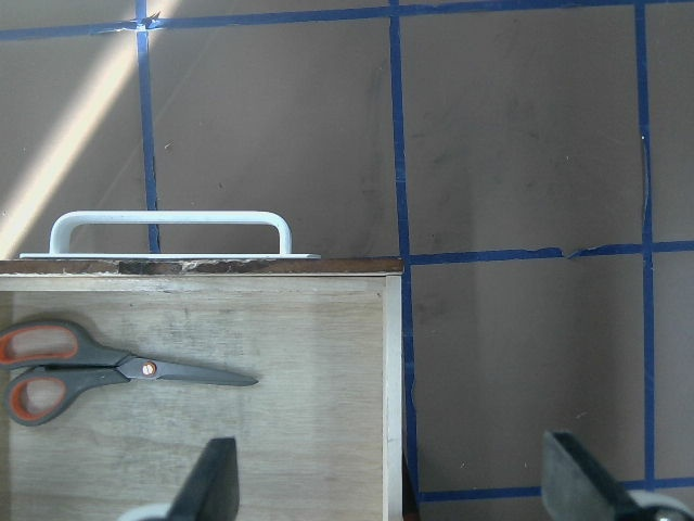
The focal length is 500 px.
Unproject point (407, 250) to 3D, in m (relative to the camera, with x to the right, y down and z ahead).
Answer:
(0.056, -0.012, 0.479)

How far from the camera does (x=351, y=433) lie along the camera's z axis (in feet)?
1.21

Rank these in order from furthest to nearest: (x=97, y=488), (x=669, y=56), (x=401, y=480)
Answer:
(x=669, y=56) > (x=97, y=488) > (x=401, y=480)

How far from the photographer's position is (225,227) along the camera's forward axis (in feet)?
1.57

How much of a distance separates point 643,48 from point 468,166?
0.641 ft

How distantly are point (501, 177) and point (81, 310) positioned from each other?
37.5 centimetres

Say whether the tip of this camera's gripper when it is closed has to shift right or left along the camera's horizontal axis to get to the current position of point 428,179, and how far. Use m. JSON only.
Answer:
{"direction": "right", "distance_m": 0.063}

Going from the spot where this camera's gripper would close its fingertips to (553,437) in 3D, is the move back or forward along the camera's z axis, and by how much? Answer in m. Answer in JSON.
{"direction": "back", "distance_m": 0.021}

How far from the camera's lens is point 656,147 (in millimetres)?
472

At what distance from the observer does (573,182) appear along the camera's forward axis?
0.47 metres

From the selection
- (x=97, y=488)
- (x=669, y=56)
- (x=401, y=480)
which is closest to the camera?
(x=401, y=480)

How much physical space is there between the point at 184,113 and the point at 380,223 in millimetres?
210

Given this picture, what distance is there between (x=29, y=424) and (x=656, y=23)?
62.7cm

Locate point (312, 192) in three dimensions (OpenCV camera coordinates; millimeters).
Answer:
(-34, -66, 477)

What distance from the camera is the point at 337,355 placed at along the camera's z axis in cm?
37.0

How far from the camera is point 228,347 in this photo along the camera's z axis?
371 mm

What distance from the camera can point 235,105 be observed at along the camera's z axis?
47.2 centimetres

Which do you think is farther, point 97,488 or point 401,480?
point 97,488

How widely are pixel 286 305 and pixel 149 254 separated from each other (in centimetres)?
18.5

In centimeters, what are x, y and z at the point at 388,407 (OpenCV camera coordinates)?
(2.6, 9.4, 32.6)

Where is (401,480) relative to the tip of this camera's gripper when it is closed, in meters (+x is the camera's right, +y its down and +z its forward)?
(0.022, 0.082, 0.162)

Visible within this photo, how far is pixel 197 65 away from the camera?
47.1 cm

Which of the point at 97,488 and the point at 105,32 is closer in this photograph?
the point at 97,488

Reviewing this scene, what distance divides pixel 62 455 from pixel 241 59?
36.3 centimetres

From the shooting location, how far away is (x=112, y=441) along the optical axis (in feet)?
1.21

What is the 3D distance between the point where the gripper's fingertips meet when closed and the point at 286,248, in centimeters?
20.2
